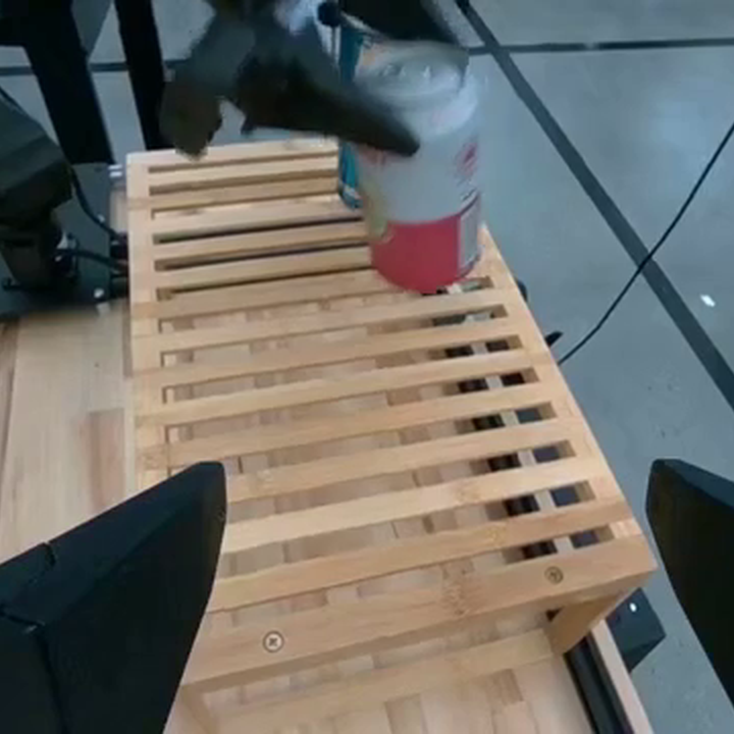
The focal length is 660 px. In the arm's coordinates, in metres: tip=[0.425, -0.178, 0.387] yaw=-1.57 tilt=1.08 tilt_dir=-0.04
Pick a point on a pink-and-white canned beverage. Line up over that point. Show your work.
Pink-and-white canned beverage: pixel (421, 186)
Spot straight below the gripper: below the picture
Gap right in the picture ≈ 0.016 m
Gap up in the picture ≈ 0.228 m
Picture right, in the arm's axes = (cos(yaw), sin(yaw)) = (cos(-1.57), sin(-1.57)) = (0.001, -1.000)
Picture up, in the arm's axes = (-sin(yaw), cos(yaw)) = (1.000, 0.001)
Move = gap right × picture right + gap up × picture up = 0.016 × (0.001, -1.000) + 0.228 × (1.000, 0.001) = (0.228, -0.016) m
New position = tip + move = (0.425, -0.178) + (0.228, -0.016) = (0.653, -0.194) m
Length of the move = √(0.228² + (-0.016)²) = 0.229 m
Lined up to begin with (within 0.02 m)? 0.229 ≥ 0.02, so no
